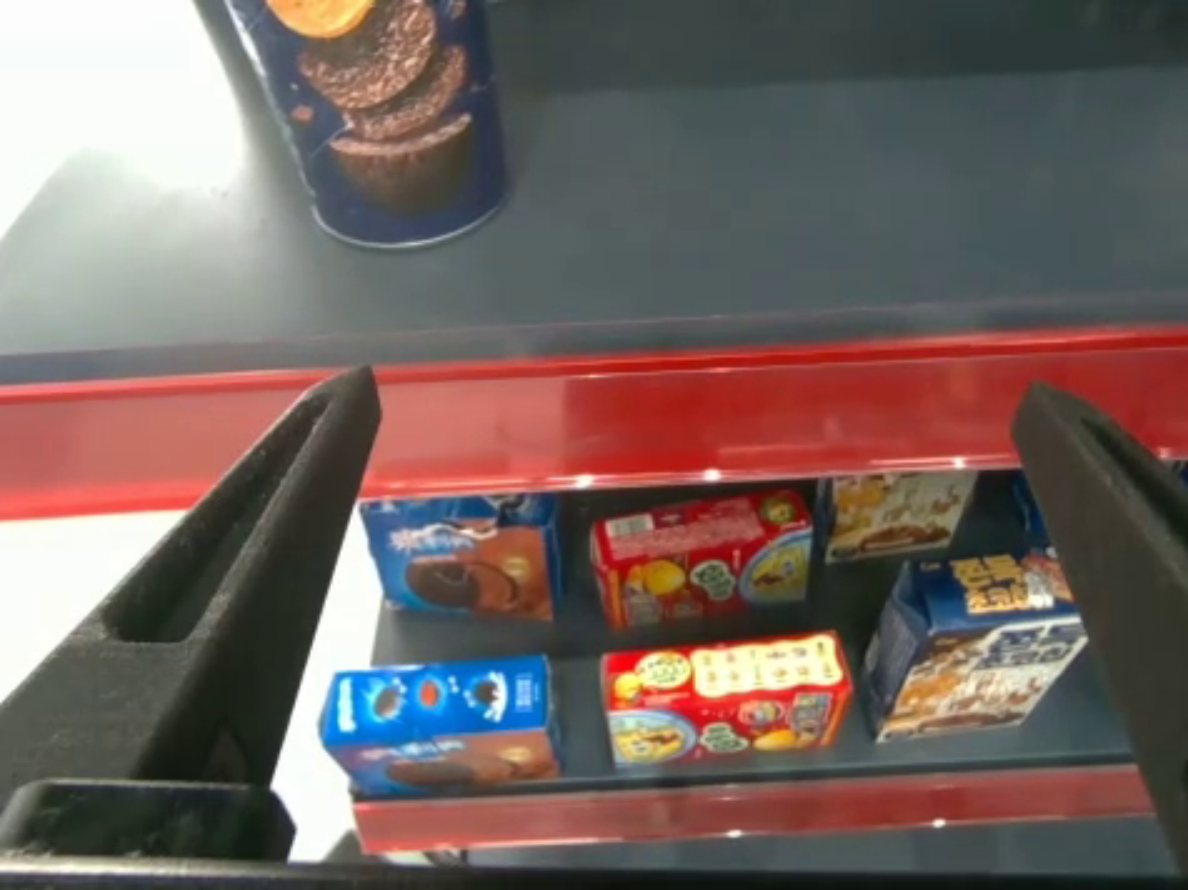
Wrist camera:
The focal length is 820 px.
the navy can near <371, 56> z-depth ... 21.1 cm
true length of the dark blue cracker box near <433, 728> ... 13.3 cm
